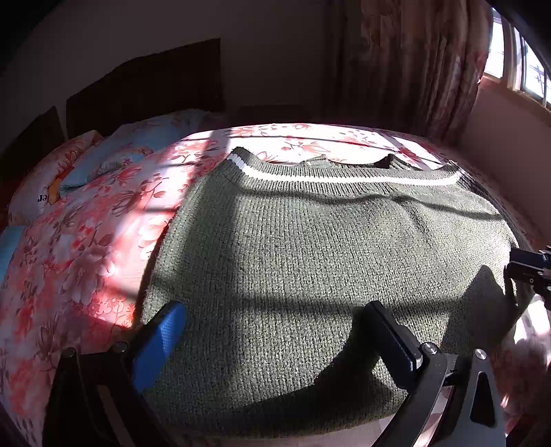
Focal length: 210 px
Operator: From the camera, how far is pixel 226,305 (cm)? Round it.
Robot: about 11 cm
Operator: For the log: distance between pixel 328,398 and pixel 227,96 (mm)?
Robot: about 1761 mm
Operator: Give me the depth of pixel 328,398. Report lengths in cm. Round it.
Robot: about 8 cm
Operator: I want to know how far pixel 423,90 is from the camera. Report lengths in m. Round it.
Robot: about 0.43 m
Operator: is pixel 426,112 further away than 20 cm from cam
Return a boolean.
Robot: true
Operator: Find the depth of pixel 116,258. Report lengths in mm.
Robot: about 171 mm
